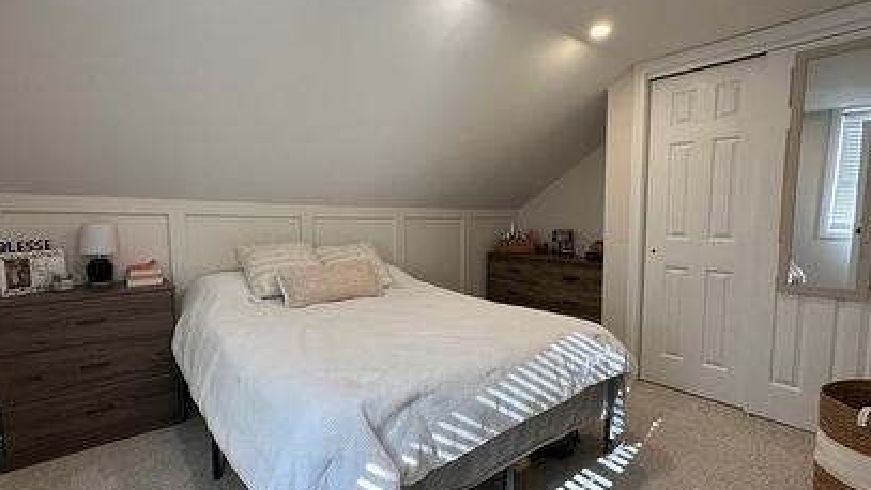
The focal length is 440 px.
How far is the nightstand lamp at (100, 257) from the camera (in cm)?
237.5
